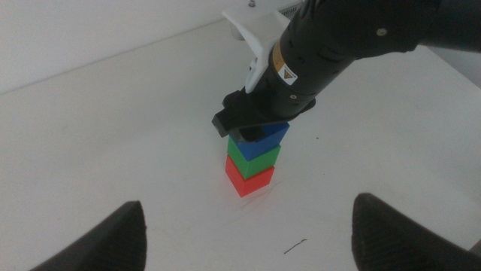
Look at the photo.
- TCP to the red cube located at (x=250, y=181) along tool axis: 12.6 inches
